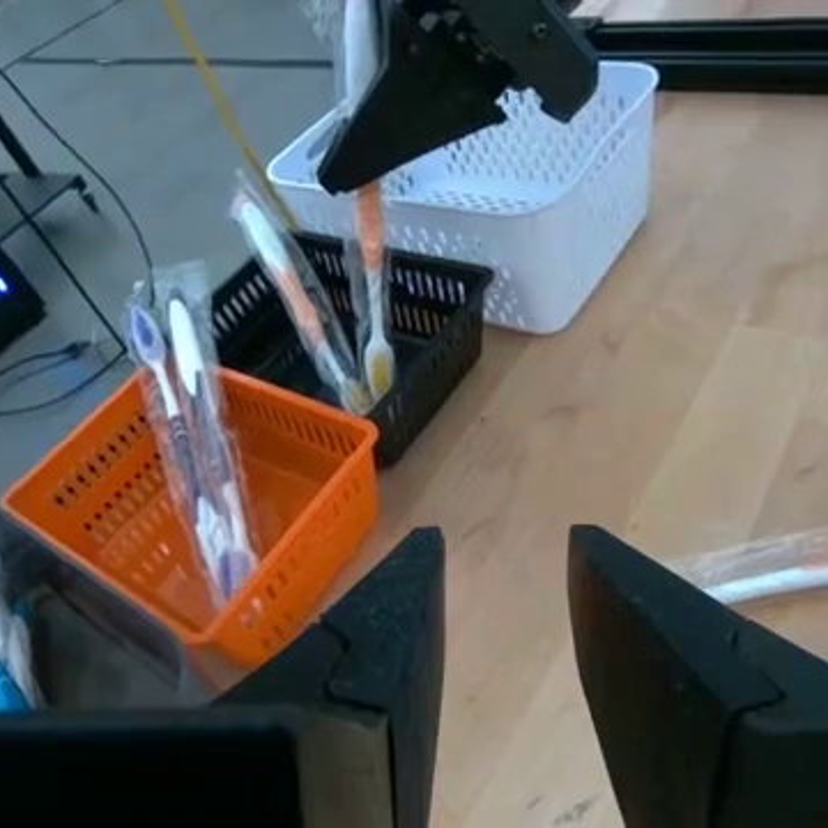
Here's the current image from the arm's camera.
The gripper's remaining advance to be level with the orange bin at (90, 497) is 231 mm.
